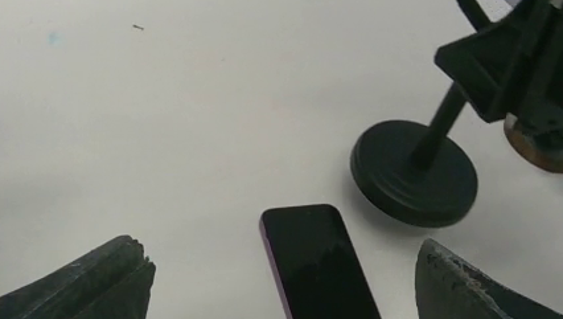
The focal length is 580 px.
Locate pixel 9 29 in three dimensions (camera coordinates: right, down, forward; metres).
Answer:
(-0.255, -0.121, 0.548)

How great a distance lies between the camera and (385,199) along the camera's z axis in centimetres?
46.0

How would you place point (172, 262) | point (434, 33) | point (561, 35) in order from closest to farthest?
point (561, 35) < point (172, 262) < point (434, 33)

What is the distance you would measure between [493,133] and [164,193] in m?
0.379

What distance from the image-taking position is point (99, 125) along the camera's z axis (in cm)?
49.7

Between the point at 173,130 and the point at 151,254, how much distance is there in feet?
0.432

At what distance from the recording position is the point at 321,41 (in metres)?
0.667

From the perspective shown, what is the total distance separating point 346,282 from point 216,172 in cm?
14.5

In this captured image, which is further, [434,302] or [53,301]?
[434,302]

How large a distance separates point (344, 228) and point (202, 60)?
23.4 cm

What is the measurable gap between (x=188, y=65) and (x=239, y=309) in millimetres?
269

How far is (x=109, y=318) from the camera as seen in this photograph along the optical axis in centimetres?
11.8

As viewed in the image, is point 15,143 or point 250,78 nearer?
point 15,143

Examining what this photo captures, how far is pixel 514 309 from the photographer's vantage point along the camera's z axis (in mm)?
93

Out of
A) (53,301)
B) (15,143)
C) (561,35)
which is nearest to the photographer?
(53,301)

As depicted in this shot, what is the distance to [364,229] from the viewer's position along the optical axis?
1.619ft

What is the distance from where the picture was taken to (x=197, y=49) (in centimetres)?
59.8

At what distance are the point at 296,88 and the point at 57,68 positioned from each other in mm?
231

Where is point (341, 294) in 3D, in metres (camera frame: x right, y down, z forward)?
(0.046, 0.104, 0.435)

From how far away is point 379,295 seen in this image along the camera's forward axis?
17.73 inches

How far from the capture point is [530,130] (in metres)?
0.348

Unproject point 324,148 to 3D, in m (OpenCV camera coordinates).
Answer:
(0.041, -0.010, 0.548)
